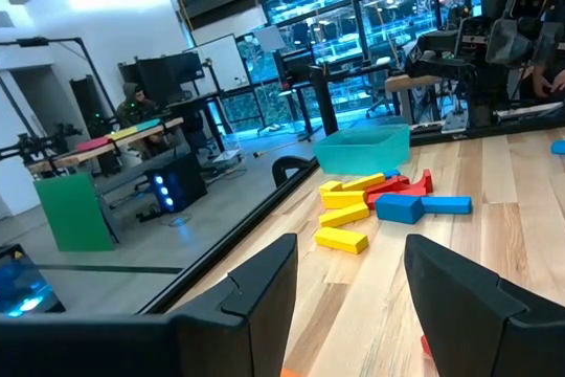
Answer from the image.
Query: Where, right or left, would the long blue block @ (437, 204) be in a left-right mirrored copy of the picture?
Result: Left.
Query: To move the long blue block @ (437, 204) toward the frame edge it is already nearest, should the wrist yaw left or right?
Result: Left.
